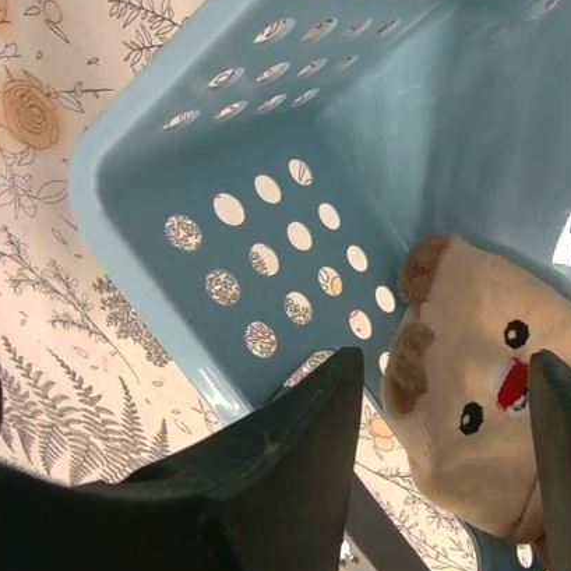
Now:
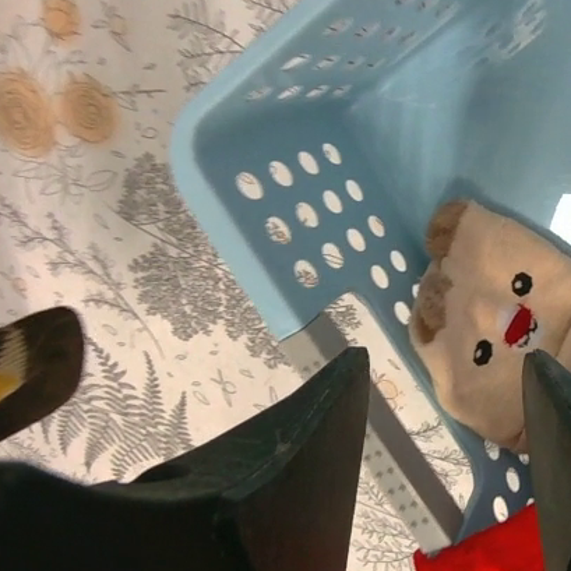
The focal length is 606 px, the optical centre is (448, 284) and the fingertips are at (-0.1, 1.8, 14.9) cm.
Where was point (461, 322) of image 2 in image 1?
[445, 382]
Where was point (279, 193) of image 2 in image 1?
[227, 236]
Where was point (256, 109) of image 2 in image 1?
[183, 136]
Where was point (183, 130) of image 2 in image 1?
[82, 173]
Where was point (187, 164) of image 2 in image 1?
[94, 216]
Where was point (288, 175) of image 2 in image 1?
[239, 209]
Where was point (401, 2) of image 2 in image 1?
out of view
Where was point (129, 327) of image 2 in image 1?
[100, 350]
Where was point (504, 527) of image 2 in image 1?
out of view
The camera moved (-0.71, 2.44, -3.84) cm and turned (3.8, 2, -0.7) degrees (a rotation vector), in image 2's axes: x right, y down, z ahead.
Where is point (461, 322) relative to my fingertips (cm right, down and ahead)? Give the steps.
Match in image 1: (445, 382)
Lens distortion: small
With the camera's turn undone = (445, 382) rotated by (-3.8, -2, 0.7) degrees = (422, 424)
Shift in y = 424 − 322 = 102 px
Pixels from centre = 424 − 284 = 140 px
Depth = (focal length × move down − pixels from centre × move ahead) / shift = (606 × 2.44 − 140 × (-3.84)) / 102 = (1478.64 − (-537.6)) / 102 = 2016.24 / 102 = 19.8 cm
Right of the camera = (x − centre x) × depth / focal length = (461 − 448) × 19.8 / 606 = 0.4 cm
Down from the camera = (y − centre y) × depth / focal length = (322 − 284) × 19.8 / 606 = 1.2 cm
From the fingertips = (right, down, depth) − fingertips = (0.4, 1.2, 19.8) − (-0.1, 1.8, 14.9) = (0.5, -0.6, 4.9) cm
Is that point where the fingertips would close? no
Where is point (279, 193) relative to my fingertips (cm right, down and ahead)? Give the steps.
Match in image 1: (227, 236)
Lens distortion: small
With the camera's turn undone = (227, 236) rotated by (-3.8, -2, 0.7) degrees = (204, 273)
Shift in y = 273 − 193 = 80 px
Pixels from centre = 273 − 284 = -11 px
Depth = (focal length × move down − pixels from centre × move ahead) / shift = (606 × 2.44 − (-11) × (-3.84)) / 80 = (1478.64 − 42.24) / 80 = 1436.4 / 80 = 18.0 cm
Right of the camera = (x − centre x) × depth / focal length = (279 − 448) × 18.0 / 606 = -5.0 cm
Down from the camera = (y − centre y) × depth / focal length = (193 − 284) × 18.0 / 606 = -2.7 cm
From the fingertips = (right, down, depth) − fingertips = (-5.0, -2.7, 18.0) − (-0.1, 1.8, 14.9) = (-4.9, -4.5, 3.1) cm
Is that point where the fingertips would close? no
